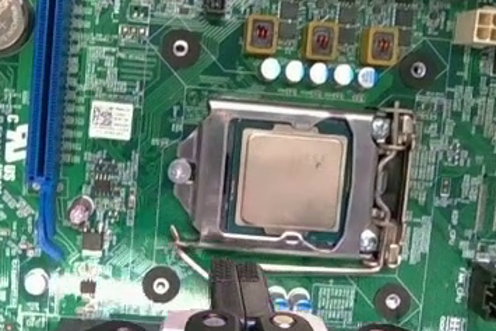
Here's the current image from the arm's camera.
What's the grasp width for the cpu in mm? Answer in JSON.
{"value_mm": 32}

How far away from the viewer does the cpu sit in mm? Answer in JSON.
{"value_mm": 169}

